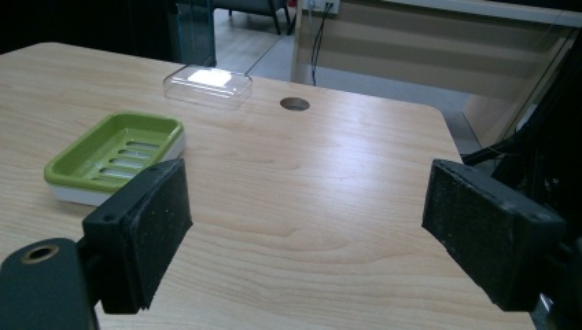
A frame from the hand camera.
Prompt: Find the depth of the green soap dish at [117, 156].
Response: Around 33.7 centimetres.

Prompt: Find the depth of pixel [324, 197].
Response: Around 32.3 centimetres.

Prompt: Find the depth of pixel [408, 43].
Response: Around 127.1 centimetres.

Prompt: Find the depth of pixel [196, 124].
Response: Around 41.7 centimetres.

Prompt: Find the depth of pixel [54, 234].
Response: Around 25.7 centimetres.

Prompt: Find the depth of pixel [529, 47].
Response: Around 119.5 centimetres.

